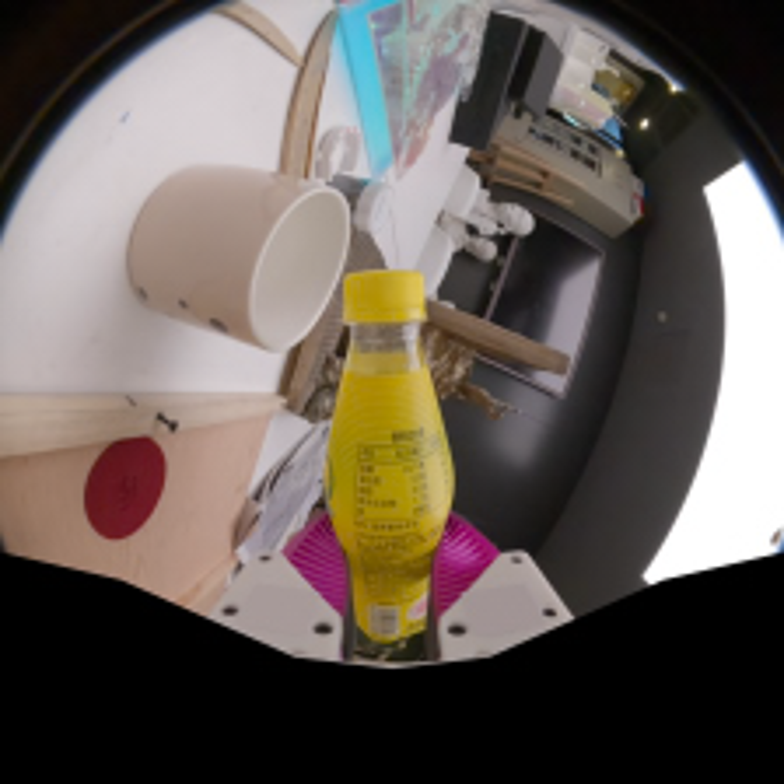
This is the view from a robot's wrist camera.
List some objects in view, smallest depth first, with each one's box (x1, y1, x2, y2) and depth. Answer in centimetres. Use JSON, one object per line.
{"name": "white mug", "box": [130, 164, 350, 354], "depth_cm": 8.8}
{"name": "white figurine", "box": [466, 189, 536, 234], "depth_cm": 206.1}
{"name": "white figurine", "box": [438, 214, 497, 262], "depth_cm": 213.4}
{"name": "black monitor", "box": [486, 214, 606, 396], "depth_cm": 225.5}

